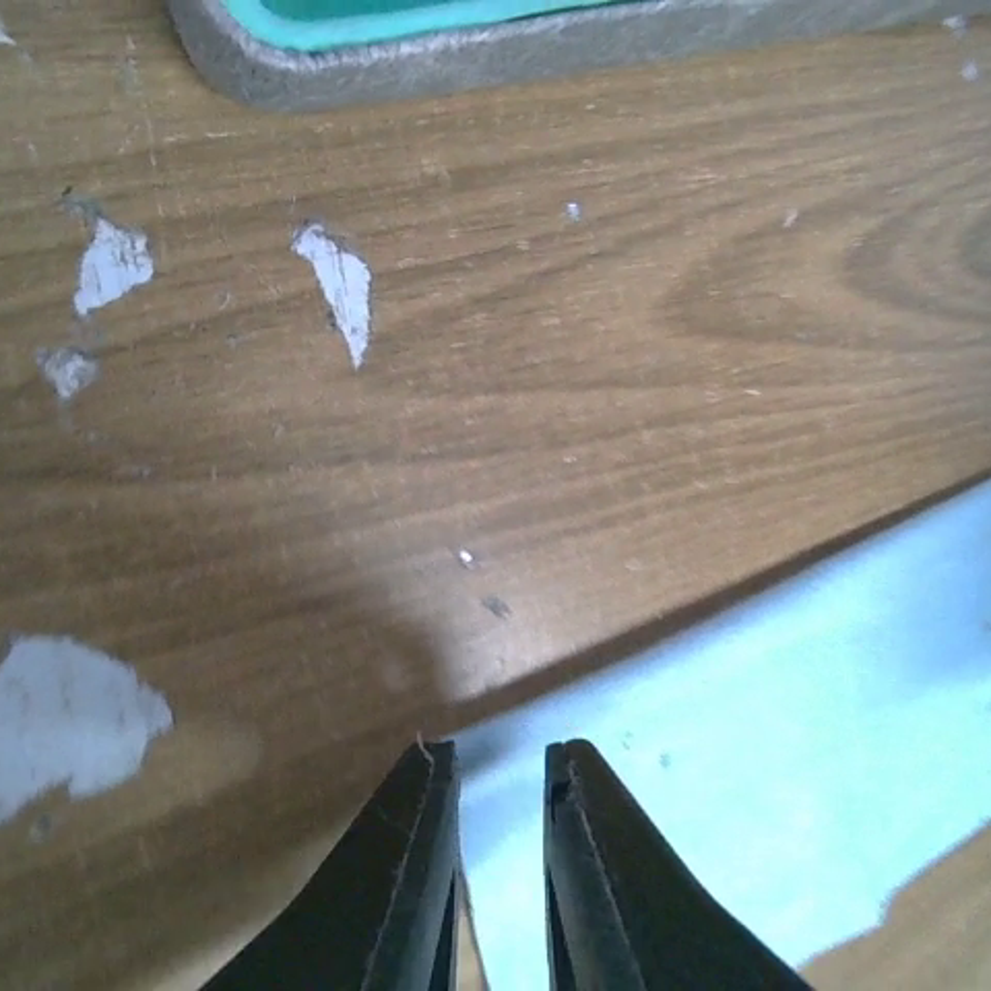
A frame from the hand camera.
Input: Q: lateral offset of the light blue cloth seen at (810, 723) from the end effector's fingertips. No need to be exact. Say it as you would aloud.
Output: Right by five centimetres
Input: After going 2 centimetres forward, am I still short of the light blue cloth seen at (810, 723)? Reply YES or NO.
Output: YES
